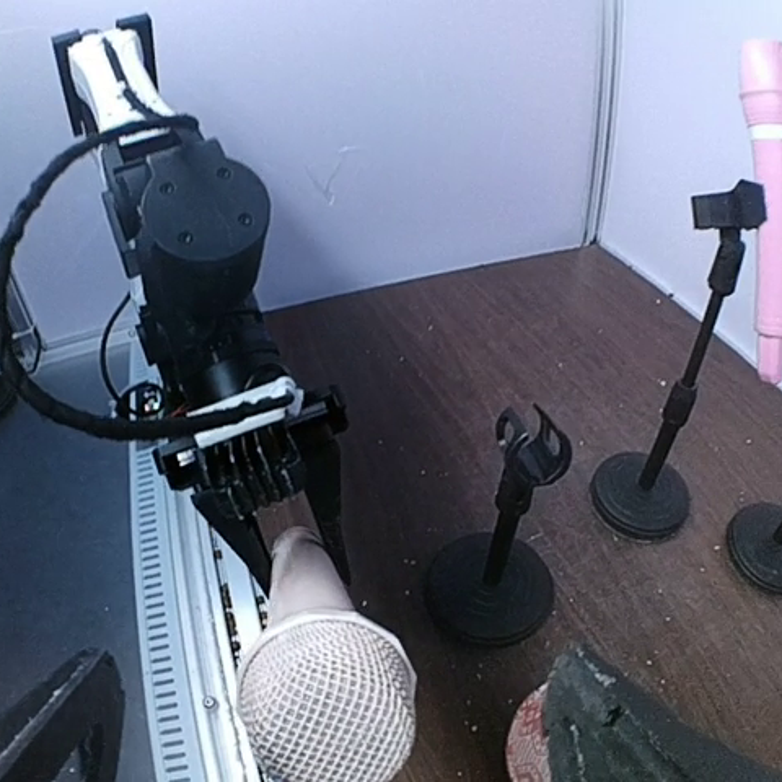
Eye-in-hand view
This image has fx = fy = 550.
Prompt: If the robot exchanged the positions of the pink microphone @ x=779, y=155 and the cream microphone @ x=326, y=680, would the pink microphone @ x=779, y=155 appear on the left or right of the cream microphone @ x=326, y=680?
(A) left
(B) right
Response: A

Prompt: Along the camera's left-right direction, which way would the pink microphone @ x=779, y=155 have to move to get farther from the cream microphone @ x=326, y=680: right or left?
(A) left
(B) right
Response: B

Prompt: First claim: the cream microphone @ x=326, y=680 is not nearer the camera than the pink microphone @ x=779, y=155. Second claim: the pink microphone @ x=779, y=155 is not nearer the camera than the cream microphone @ x=326, y=680. Which is mistaken, the second claim or the first claim?
(A) the first claim
(B) the second claim
Response: A

